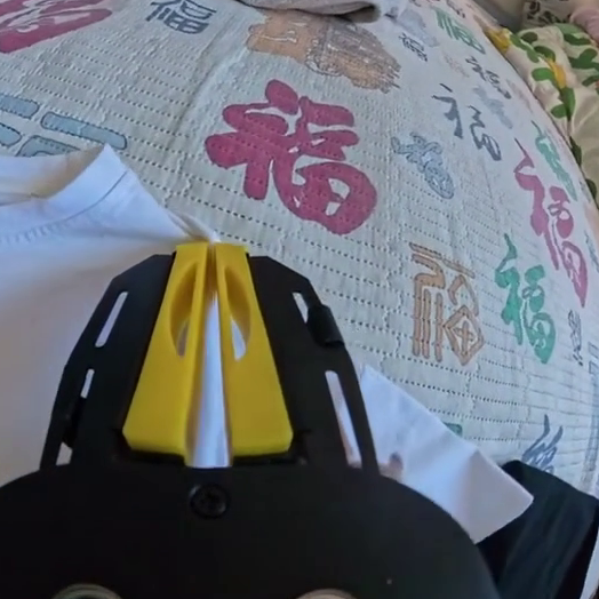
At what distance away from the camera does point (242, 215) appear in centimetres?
20.1

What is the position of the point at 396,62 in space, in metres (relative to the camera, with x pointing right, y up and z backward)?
(0.150, 0.303, -0.356)

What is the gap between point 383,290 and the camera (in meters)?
0.227

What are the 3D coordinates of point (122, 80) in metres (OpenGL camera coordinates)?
(-0.131, 0.172, -0.187)

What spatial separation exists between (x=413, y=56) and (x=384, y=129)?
0.239 metres

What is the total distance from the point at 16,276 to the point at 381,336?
0.228 meters

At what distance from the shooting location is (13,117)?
5.56 inches

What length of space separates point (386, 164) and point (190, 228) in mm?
186

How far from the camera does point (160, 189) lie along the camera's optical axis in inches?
7.14

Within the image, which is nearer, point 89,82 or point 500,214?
point 89,82

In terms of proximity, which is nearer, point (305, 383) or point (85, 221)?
point (305, 383)

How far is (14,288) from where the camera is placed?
5.07 inches

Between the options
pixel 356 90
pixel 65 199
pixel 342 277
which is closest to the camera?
pixel 65 199

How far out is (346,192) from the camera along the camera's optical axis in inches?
9.52

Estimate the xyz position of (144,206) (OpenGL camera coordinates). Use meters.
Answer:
(-0.091, 0.055, -0.169)

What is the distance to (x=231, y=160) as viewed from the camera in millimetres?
208

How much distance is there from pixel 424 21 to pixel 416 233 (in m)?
0.606

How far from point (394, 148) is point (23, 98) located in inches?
12.82

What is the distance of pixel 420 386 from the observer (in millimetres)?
217

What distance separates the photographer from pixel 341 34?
33.2 centimetres

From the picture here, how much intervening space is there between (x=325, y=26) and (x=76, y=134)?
0.349 meters

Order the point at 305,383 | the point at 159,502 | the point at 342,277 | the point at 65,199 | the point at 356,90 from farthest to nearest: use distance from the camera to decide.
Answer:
the point at 356,90 > the point at 342,277 > the point at 65,199 > the point at 305,383 > the point at 159,502

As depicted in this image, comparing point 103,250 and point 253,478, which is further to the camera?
point 103,250
